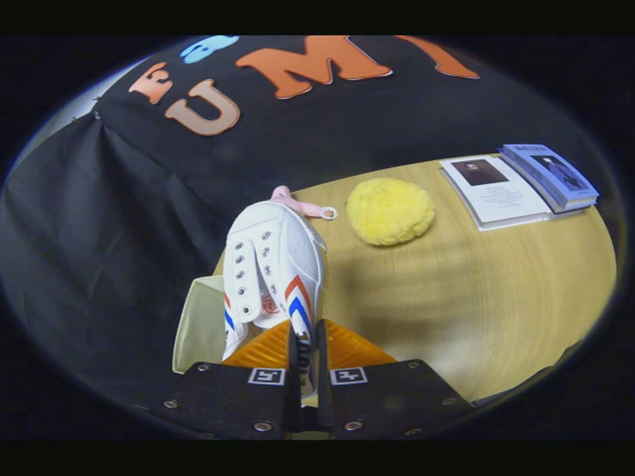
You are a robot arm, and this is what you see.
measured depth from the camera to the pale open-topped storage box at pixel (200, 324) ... 35 cm.
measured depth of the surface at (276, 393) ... 6 cm.
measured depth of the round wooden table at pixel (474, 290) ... 27 cm.
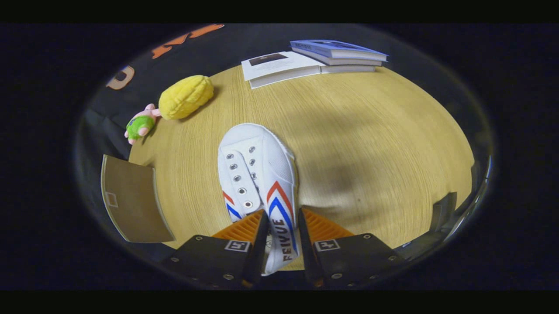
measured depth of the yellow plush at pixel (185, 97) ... 21 cm.
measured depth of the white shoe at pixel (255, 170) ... 14 cm.
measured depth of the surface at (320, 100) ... 21 cm.
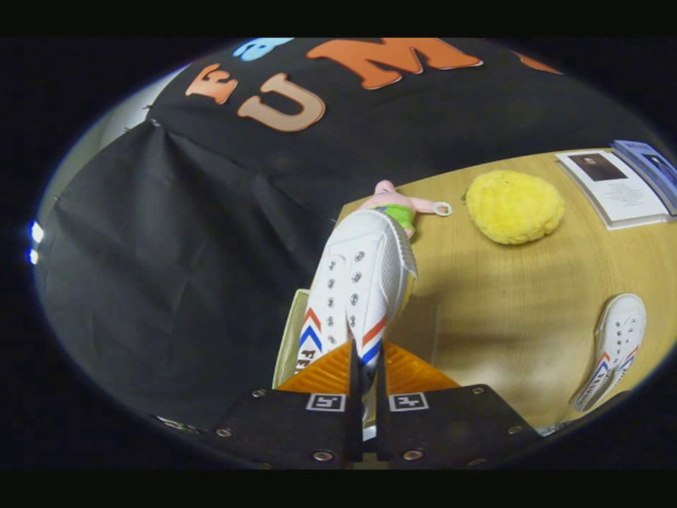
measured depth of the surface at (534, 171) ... 32 cm.
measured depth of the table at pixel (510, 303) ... 27 cm.
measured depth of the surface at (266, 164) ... 83 cm.
